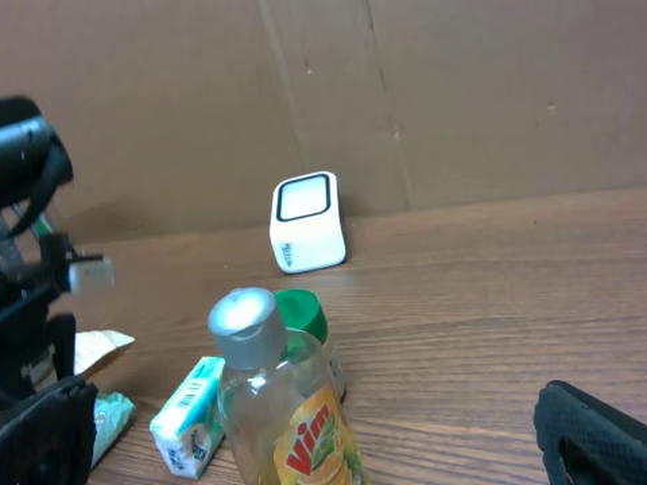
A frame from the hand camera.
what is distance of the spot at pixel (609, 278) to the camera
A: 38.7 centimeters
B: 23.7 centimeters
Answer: A
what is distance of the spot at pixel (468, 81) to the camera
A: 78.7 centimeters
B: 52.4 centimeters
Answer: B
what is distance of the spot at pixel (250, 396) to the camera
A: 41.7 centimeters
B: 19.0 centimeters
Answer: B
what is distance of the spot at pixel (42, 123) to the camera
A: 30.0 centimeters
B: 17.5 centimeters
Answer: A
